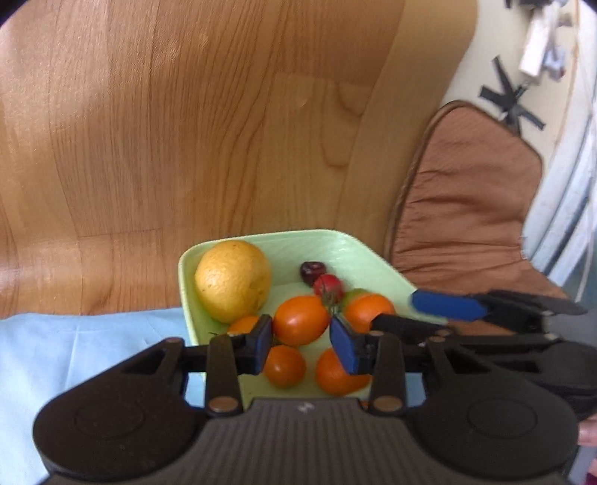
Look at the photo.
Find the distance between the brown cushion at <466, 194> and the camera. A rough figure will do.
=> Approximately 0.31 metres.
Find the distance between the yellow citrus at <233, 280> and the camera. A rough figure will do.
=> Approximately 0.19 metres.
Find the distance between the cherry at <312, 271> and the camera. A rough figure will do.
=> Approximately 0.26 metres.
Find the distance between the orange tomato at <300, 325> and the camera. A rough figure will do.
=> Approximately 0.14 metres.
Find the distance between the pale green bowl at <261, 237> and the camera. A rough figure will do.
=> Approximately 0.25 metres.
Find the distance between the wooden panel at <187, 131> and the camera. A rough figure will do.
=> Approximately 0.18 metres.
